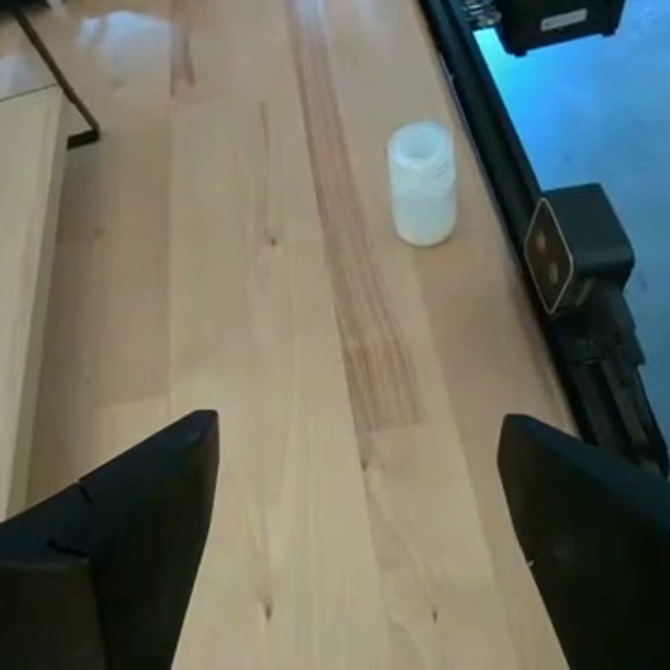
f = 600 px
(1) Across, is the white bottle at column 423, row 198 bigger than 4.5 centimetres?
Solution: no
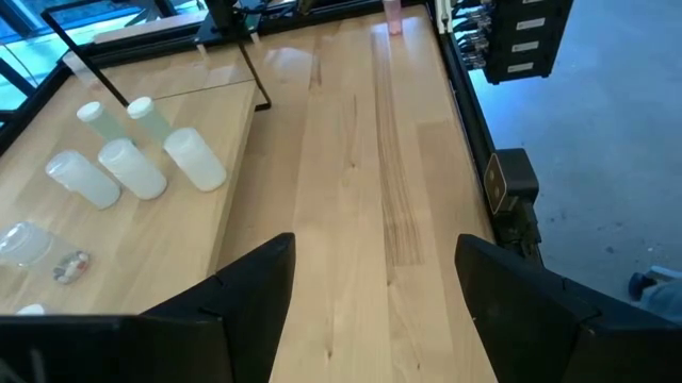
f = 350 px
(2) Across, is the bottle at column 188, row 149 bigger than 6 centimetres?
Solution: no
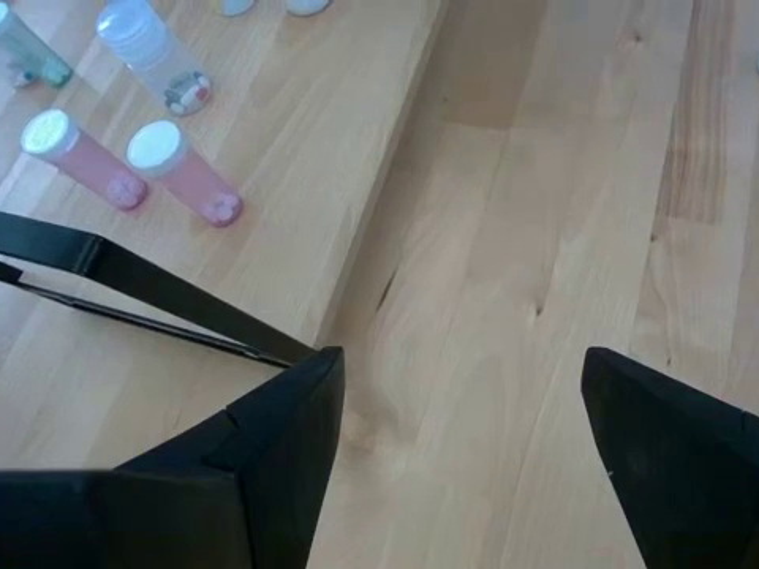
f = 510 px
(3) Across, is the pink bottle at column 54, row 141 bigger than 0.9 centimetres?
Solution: yes
